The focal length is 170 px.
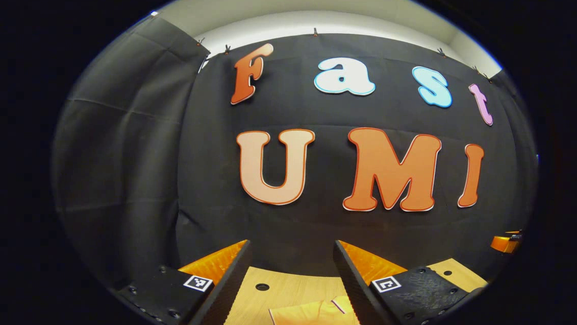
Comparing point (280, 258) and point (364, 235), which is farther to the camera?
point (280, 258)

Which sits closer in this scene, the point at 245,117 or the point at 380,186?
the point at 380,186

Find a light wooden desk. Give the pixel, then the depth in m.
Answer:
(283, 297), 0.410 m

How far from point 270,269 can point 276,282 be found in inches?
3.96

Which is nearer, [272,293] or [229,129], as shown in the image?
[272,293]

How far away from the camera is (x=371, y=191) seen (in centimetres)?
49.2

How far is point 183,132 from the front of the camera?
678mm

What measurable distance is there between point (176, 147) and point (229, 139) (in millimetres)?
277

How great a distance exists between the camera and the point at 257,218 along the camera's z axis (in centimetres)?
63.5

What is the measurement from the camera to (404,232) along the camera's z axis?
1.458ft

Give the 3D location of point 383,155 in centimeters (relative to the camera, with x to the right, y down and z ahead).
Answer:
(32.2, -3.4, 48.6)

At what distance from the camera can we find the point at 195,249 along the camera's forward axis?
0.607 metres

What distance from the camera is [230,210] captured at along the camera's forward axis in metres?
0.686

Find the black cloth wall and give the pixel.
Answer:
(304, 225)

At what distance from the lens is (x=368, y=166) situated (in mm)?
501

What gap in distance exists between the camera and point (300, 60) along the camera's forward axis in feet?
2.069

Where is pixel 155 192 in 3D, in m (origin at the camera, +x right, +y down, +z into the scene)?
(-0.581, 0.134, 0.523)

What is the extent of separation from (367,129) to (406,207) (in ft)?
1.136

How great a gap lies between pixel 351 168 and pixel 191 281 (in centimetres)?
54.6

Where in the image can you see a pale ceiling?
(324, 5)
